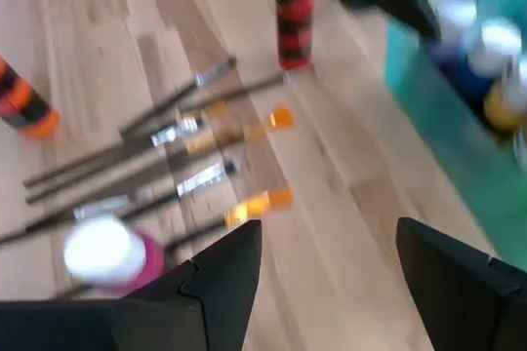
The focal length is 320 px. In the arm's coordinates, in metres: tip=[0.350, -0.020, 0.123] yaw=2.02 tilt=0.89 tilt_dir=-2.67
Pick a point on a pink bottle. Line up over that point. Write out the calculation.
Pink bottle: pixel (108, 255)
Spot straight below the gripper: (324, 295)
Offset right in the picture ≈ -0.096 m
Offset up in the picture ≈ -0.001 m
Picture right, in the arm's axes = (cos(yaw), sin(yaw)) = (cos(2.02), sin(2.02)) = (-0.434, 0.901)
Picture up, in the arm's axes = (-sin(yaw), cos(yaw)) = (-0.901, -0.434)
Move = offset right × picture right + offset up × picture up = -0.096 × (-0.434, 0.901) + (-0.001) × (-0.901, -0.434) = (0.043, -0.086) m
New position = tip + move = (0.350, -0.020) + (0.043, -0.086) = (0.393, -0.106) m
Distance to move = √(0.043² + (-0.086)²) = 0.096 m
Already lined up (within 0.02 m)? 0.096 ≥ 0.02, so no
